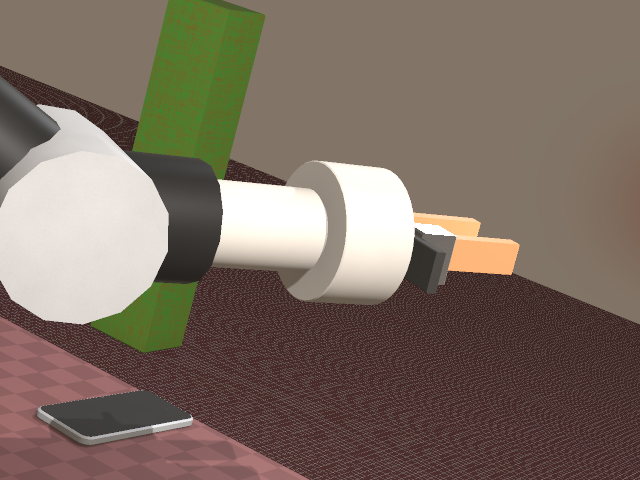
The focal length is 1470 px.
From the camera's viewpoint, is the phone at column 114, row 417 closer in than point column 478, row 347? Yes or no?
Yes.
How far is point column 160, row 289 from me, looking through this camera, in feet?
~12.1 ft.
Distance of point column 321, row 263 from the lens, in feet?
~2.5 ft.
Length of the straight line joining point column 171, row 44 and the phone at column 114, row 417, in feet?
~7.9 ft.
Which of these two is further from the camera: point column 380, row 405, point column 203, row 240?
Point column 380, row 405.
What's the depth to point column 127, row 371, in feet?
~11.7 ft.
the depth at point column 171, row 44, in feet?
~11.9 ft.
